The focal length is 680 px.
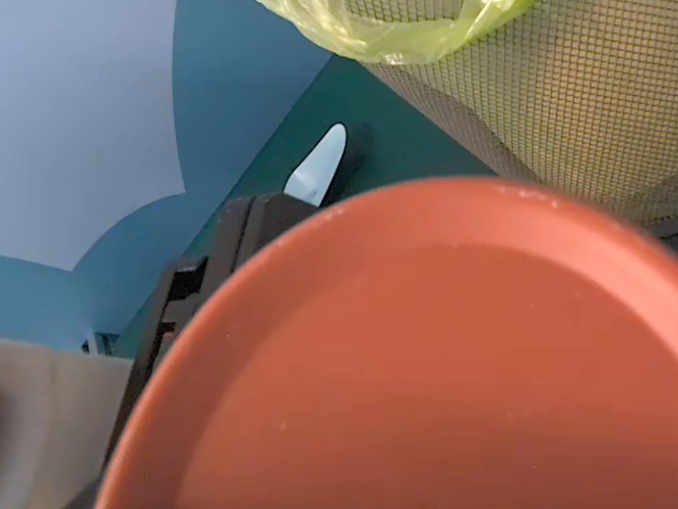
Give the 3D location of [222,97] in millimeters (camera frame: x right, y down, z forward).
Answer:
(-122, -162, 750)

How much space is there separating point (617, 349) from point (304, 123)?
0.649 m

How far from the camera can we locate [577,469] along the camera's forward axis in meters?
0.076

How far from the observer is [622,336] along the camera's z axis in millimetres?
76

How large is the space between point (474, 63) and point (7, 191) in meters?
0.591

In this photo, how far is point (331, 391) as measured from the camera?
84 mm

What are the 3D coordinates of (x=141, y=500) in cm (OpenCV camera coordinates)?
(-2.1, 2.4, 8.8)

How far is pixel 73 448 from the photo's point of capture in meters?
0.114

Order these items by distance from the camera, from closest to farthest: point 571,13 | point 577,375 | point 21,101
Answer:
1. point 577,375
2. point 571,13
3. point 21,101

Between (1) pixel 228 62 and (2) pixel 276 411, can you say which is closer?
(2) pixel 276 411

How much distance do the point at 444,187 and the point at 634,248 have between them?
2.3cm

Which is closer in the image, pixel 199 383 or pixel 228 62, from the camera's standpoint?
pixel 199 383

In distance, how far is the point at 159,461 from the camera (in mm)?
88

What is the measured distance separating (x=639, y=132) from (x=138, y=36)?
54.6cm

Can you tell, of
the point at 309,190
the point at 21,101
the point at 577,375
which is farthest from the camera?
the point at 21,101

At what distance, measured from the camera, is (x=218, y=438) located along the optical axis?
0.285 feet

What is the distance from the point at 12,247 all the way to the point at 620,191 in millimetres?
622

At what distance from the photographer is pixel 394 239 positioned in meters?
0.084

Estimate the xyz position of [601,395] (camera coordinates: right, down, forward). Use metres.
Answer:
(0.029, 0.014, 0.076)

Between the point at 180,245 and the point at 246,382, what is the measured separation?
2.432 feet

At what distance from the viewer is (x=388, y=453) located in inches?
3.22

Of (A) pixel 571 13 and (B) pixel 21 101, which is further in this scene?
(B) pixel 21 101

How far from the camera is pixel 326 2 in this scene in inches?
8.91
